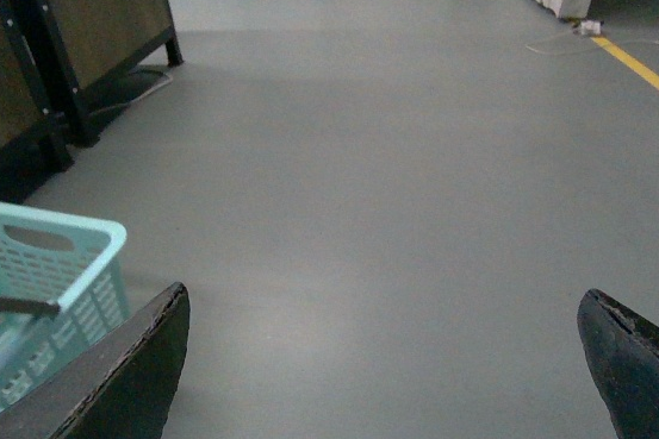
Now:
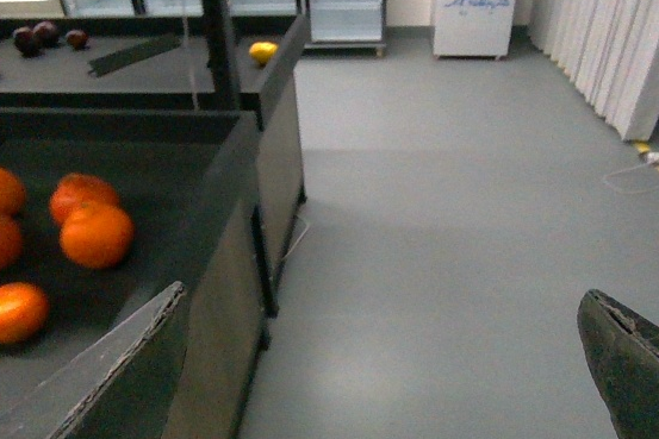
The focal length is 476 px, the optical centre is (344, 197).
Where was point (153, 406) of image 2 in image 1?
on the gripper
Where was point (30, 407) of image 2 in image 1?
on the gripper
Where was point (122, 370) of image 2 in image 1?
on the gripper
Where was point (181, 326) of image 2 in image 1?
on the gripper
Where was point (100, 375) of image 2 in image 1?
on the gripper
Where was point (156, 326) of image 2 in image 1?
on the gripper
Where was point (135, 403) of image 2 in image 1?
on the gripper
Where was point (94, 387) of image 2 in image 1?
on the gripper
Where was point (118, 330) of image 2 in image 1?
on the gripper
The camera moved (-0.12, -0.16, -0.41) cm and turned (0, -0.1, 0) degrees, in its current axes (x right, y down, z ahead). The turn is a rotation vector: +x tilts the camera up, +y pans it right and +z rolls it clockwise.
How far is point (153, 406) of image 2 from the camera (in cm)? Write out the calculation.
Match in image 1: it moves with the camera, so can't triangulate
Estimated depth ≈ 8.4 cm
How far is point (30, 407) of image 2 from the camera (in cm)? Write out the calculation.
Match in image 1: it moves with the camera, so can't triangulate
Estimated depth ≈ 6.5 cm
